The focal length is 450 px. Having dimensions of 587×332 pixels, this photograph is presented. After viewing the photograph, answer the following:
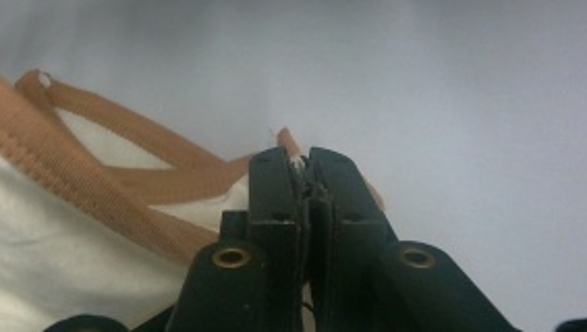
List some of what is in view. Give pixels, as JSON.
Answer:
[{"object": "tan strap", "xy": [3, 131]}]

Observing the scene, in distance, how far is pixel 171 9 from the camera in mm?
200

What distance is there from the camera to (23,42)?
20.0cm

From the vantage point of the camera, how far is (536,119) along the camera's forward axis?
165 mm

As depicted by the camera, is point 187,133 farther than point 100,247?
Yes

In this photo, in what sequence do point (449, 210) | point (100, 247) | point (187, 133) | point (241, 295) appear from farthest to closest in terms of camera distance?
point (187, 133) > point (449, 210) > point (100, 247) > point (241, 295)

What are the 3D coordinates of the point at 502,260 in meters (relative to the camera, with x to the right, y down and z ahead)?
(0.065, 0.029, 0.145)

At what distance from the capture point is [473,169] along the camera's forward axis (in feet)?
0.519

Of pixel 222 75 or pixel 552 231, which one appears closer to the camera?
pixel 552 231

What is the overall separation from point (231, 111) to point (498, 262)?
0.349 feet

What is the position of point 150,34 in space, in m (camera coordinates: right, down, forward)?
(-0.064, -0.058, 0.195)

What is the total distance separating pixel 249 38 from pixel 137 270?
0.352ft

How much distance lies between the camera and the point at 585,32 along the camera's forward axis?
0.179m

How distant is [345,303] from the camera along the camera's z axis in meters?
0.081

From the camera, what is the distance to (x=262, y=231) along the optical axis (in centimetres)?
8.0

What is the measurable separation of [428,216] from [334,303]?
8.0 cm

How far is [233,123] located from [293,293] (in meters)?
0.102

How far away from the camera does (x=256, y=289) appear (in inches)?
2.57
